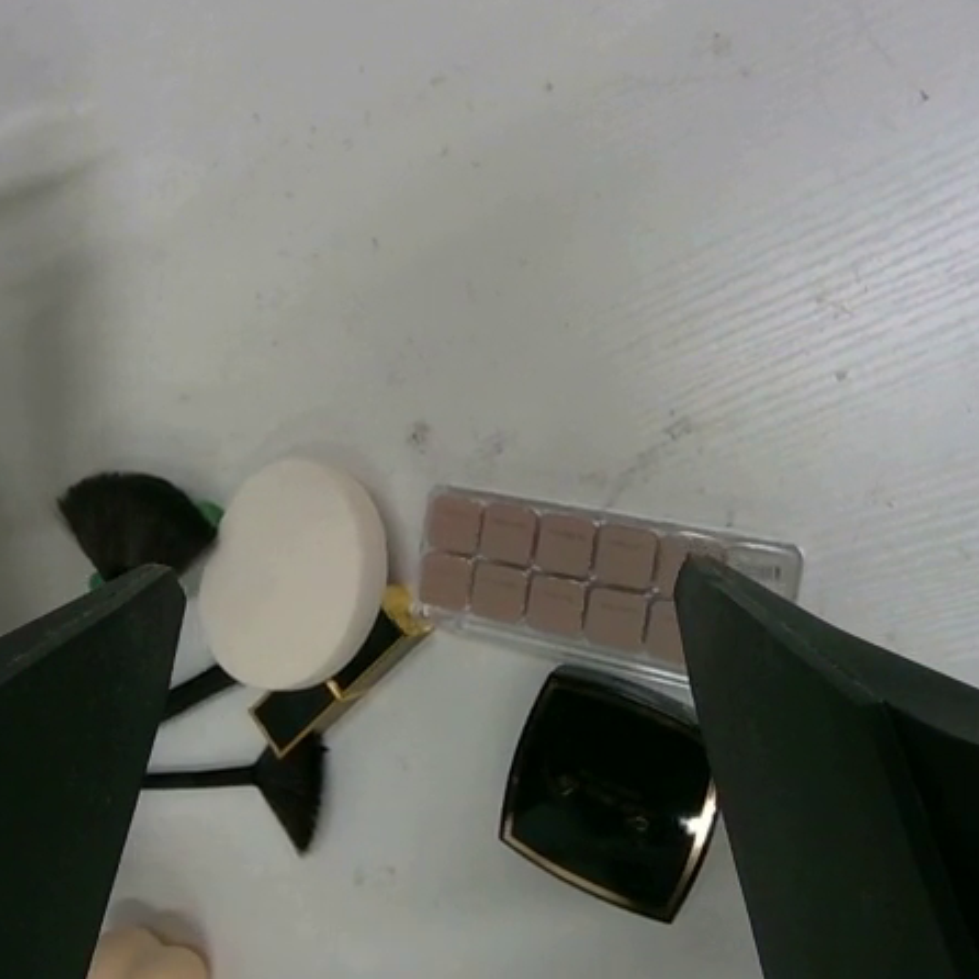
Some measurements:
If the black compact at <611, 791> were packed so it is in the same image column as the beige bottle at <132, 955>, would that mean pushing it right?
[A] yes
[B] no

B

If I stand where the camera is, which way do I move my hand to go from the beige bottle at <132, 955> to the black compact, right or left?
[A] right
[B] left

A

